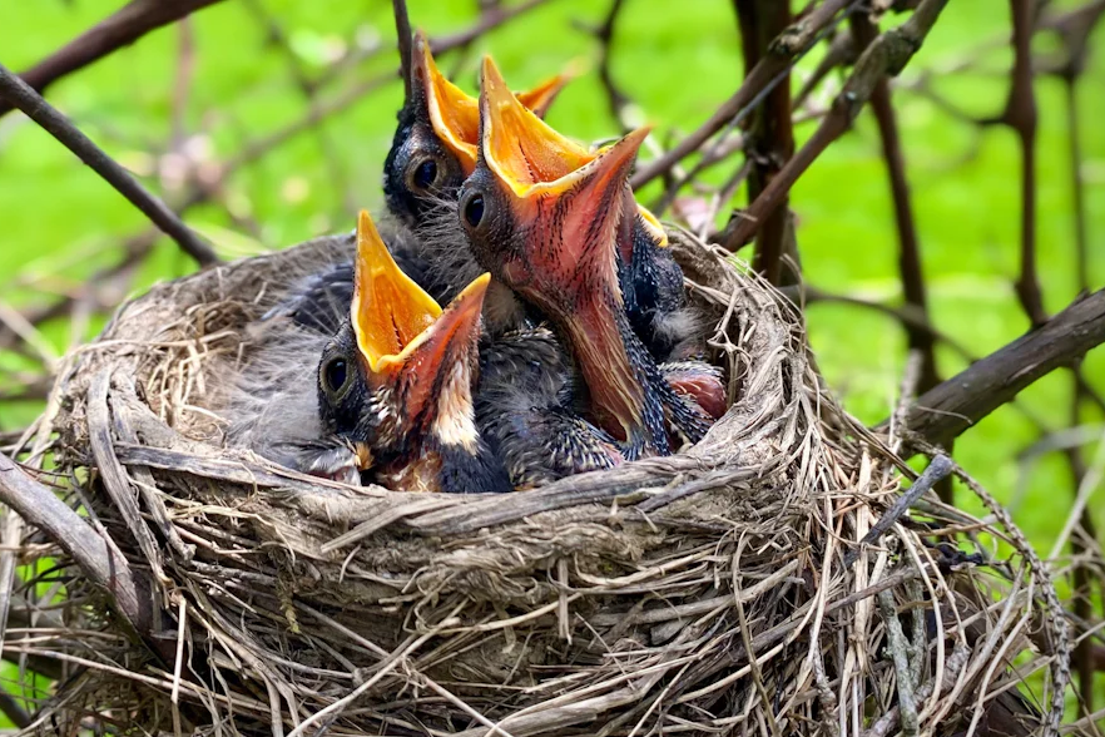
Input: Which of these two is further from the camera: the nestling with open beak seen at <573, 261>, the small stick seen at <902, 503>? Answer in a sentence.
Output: Given the nestling with open beak seen at <573, 261> and the small stick seen at <902, 503>, the farther one from the lens is the nestling with open beak.
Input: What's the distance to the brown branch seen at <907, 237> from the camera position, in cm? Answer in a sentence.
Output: Relative to the camera, the brown branch seen at <907, 237> sits at a depth of 39.3 centimeters.
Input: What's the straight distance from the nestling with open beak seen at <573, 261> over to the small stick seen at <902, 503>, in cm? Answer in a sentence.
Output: The distance separating the nestling with open beak seen at <573, 261> and the small stick seen at <902, 503> is roughly 8.0 centimeters.
